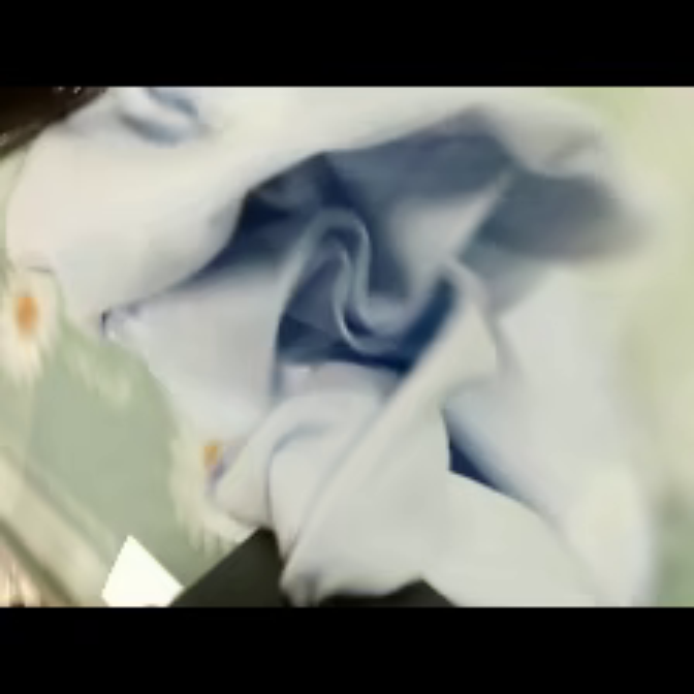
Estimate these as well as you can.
<question>Is the camera closer to the point at (584, 357) than to the point at (128, 410)? Answer yes or no.</question>
<answer>Yes</answer>
<question>what's the real distance the point at (584, 357) to the point at (63, 540)
Report lengths in millimeters.</question>
<answer>500 mm</answer>
<question>Quick one: depth of the point at (63, 540) in millimeters?</question>
<answer>651 mm</answer>
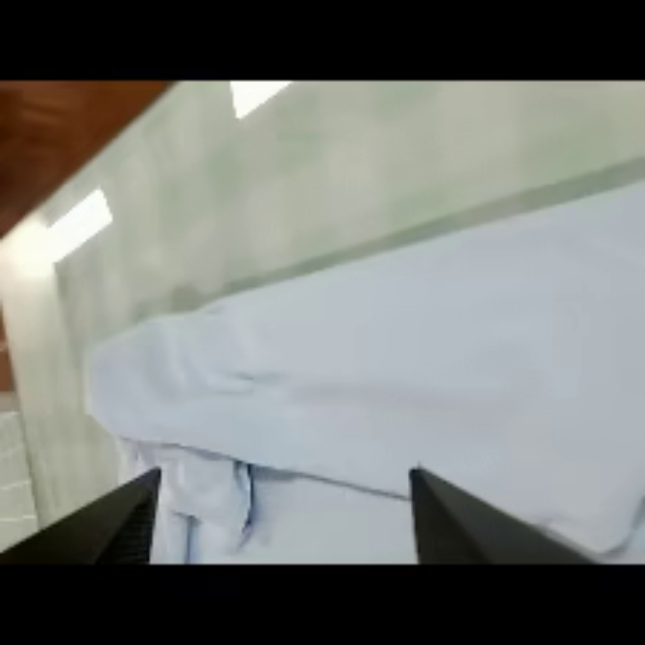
<question>Is the camera closer to the point at (79, 254) than to the point at (574, 410)? Answer yes or no.</question>
<answer>No</answer>
<question>what's the real distance the point at (473, 346) to the point at (387, 522)
Report lengths in millimeters.</question>
<answer>120 mm</answer>
<question>Quick one: depth of the point at (473, 346) in millimeters?</question>
<answer>311 mm</answer>
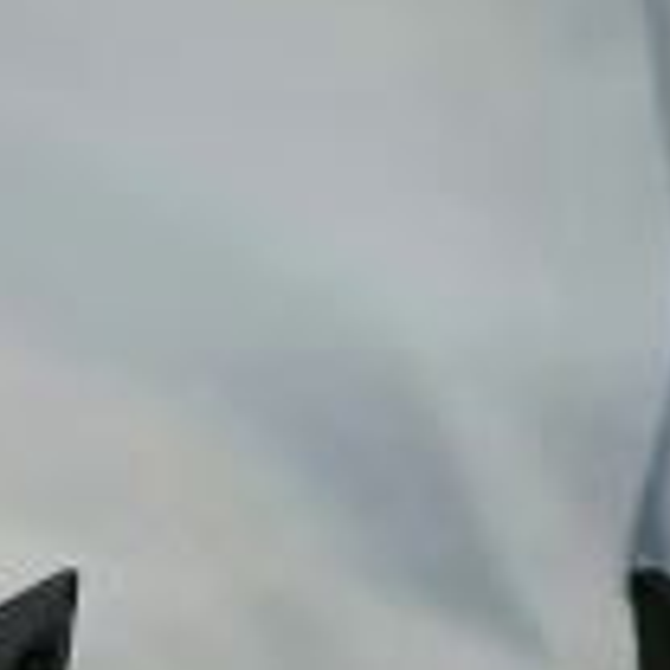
<question>Is the camera closer to the point at (525, 634) than to the point at (595, 215)? Answer yes or no.</question>
<answer>No</answer>
<question>what's the real distance the point at (28, 293) to the point at (615, 183)
Report lengths in millimeters.</question>
<answer>107 mm</answer>
<question>Quick one: depth of the point at (615, 183) in millimeters?</question>
<answer>186 mm</answer>
